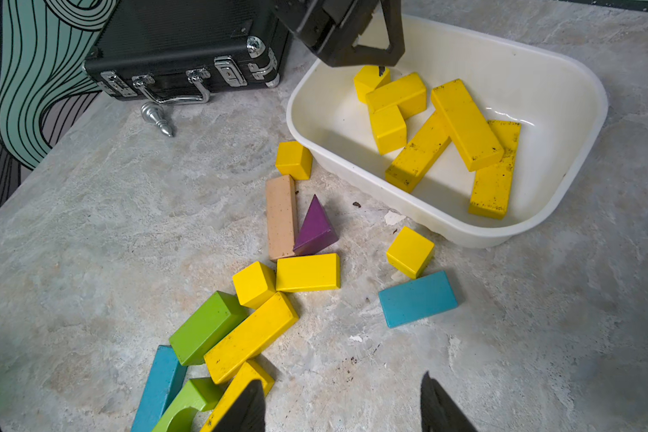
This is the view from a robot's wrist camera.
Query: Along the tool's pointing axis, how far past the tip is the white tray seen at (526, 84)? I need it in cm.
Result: 22.6
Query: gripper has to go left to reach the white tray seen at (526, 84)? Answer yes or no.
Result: no
